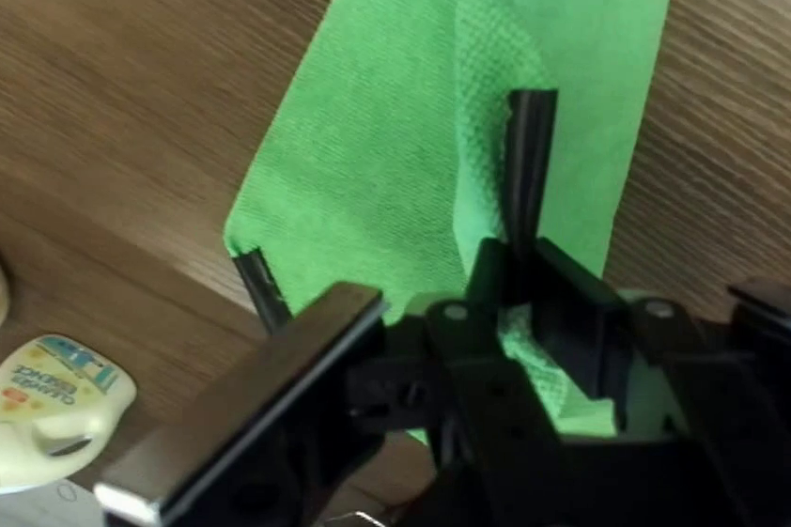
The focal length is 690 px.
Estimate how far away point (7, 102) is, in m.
0.307
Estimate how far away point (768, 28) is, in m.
0.254
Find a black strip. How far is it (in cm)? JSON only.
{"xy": [529, 151], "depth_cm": 15.1}
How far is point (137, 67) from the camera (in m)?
0.294
